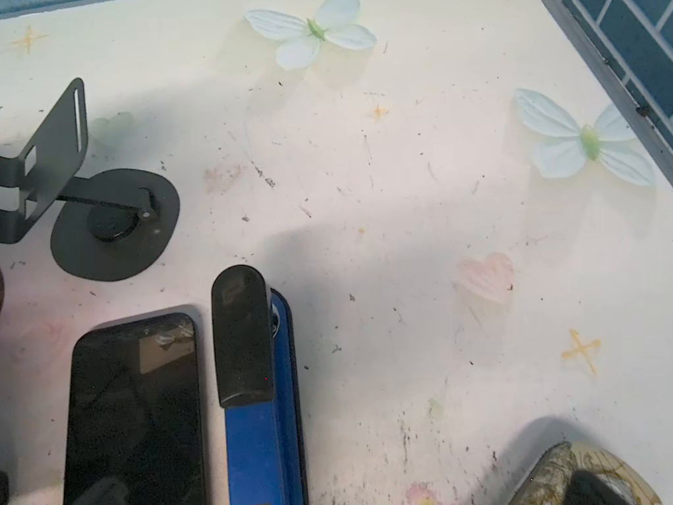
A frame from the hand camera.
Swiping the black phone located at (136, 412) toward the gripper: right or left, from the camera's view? Right.
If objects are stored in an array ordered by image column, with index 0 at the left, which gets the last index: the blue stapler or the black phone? The blue stapler.
